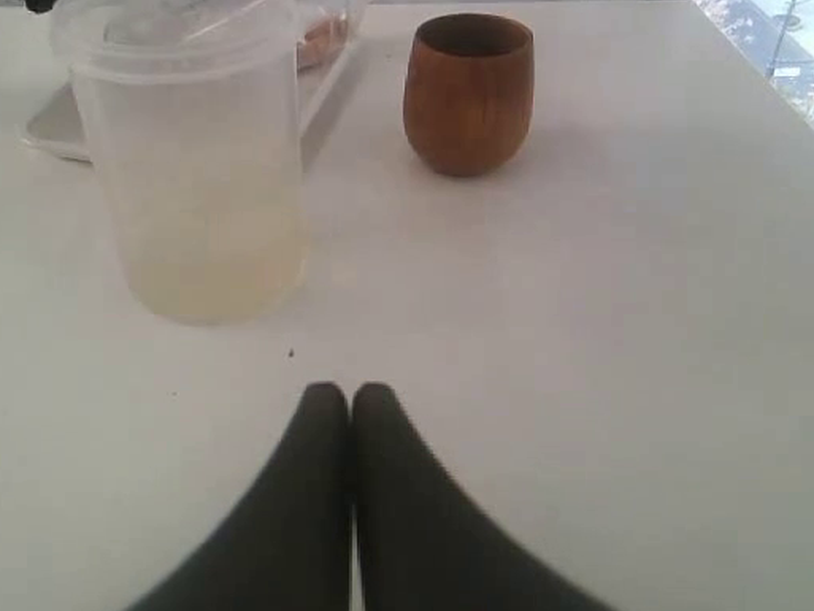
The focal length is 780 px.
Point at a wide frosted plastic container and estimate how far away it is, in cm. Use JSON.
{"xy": [181, 54], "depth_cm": 27.9}
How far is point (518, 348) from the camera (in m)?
0.355
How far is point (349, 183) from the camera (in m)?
0.473
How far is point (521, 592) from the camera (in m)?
0.067
